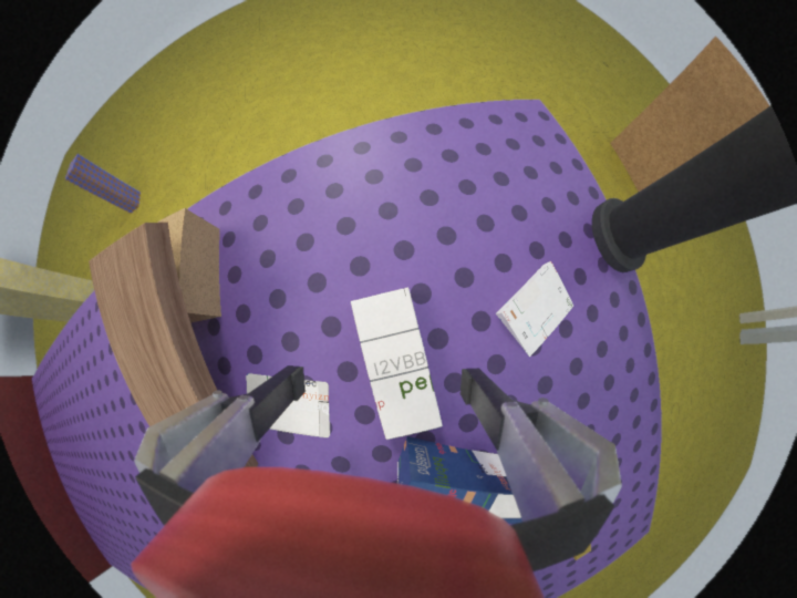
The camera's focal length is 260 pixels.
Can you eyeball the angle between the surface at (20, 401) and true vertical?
0 degrees

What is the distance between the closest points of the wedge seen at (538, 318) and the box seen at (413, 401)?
7.3 cm

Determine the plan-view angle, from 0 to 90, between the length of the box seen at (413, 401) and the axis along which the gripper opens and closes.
76 degrees

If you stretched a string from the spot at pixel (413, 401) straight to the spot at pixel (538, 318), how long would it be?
13.6 cm

